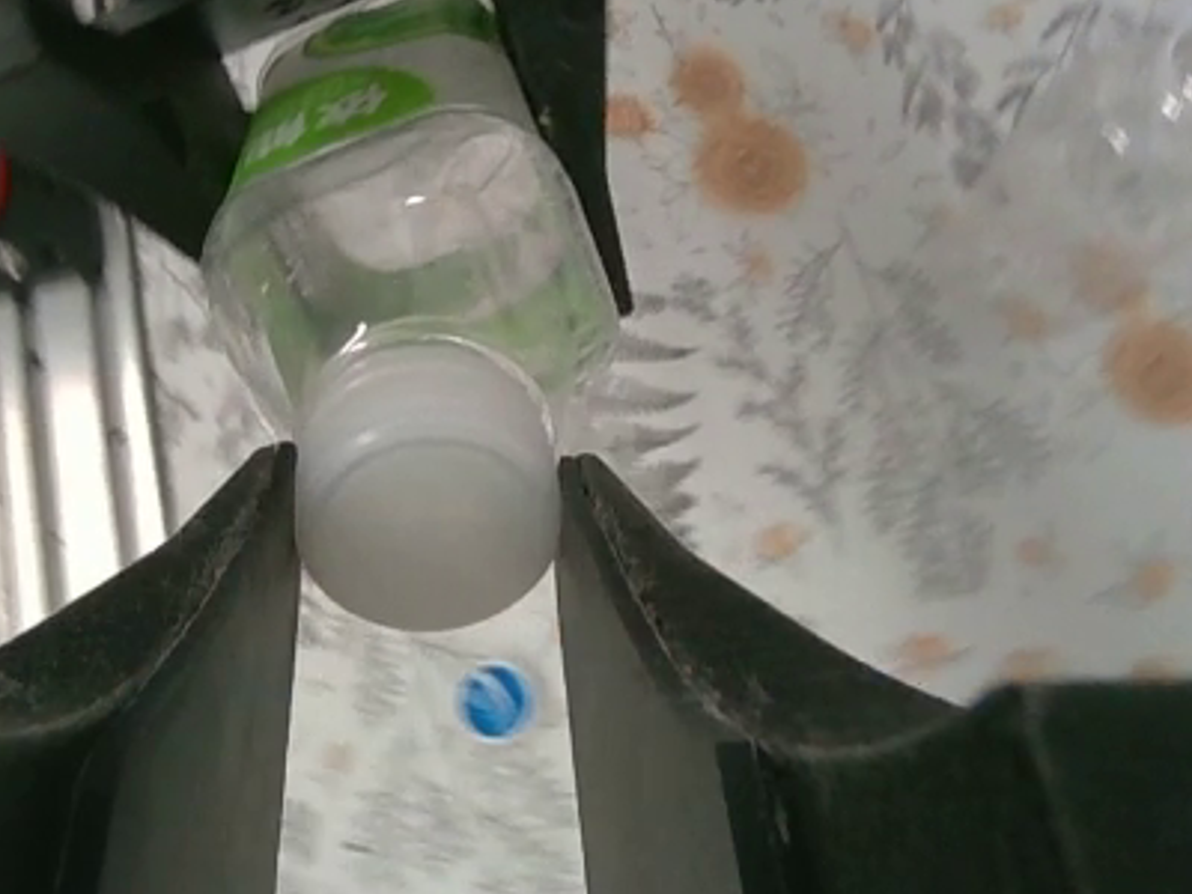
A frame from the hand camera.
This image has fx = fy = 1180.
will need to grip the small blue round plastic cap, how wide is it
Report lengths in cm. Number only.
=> 2.7
